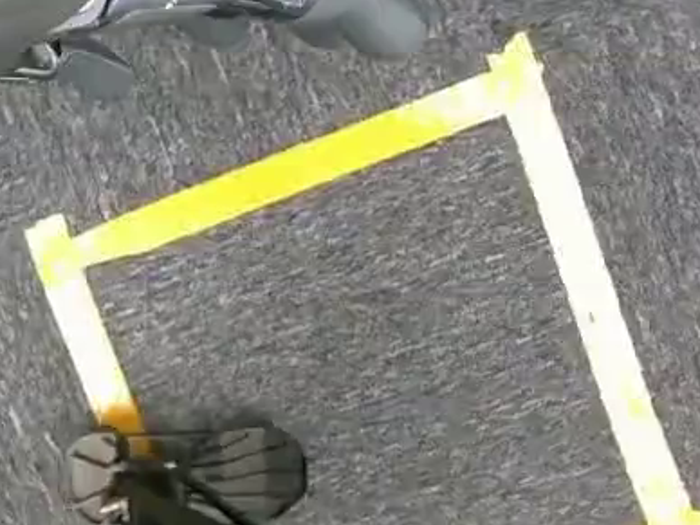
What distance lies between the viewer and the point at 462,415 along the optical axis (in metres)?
0.435

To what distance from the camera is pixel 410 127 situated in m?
0.428

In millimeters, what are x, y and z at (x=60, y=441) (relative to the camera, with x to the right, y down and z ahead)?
(-162, 100, 421)

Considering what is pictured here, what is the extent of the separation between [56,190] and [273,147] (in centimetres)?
12.3

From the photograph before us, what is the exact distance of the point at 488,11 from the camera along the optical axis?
0.428m

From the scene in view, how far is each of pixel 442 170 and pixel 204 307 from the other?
150 mm

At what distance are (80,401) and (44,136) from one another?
0.150m

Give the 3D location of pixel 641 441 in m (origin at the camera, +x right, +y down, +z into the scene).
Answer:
(0.155, 0.096, 0.444)

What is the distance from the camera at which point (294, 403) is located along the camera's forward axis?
0.429 metres

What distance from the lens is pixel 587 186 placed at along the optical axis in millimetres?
436

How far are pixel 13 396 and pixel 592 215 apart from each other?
1.094ft

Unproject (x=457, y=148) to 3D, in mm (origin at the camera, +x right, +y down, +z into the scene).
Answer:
(57, -62, 430)

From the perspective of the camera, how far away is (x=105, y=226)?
418 mm

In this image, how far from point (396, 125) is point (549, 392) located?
0.166m

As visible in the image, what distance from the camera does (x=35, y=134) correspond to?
16.24 inches

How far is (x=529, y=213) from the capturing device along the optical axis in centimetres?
43.4

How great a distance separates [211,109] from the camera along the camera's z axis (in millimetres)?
419

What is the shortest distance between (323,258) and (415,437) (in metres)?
0.109
